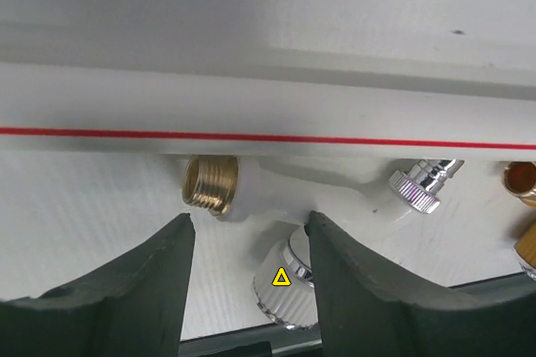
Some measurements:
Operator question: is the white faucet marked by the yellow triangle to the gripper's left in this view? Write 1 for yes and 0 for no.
0

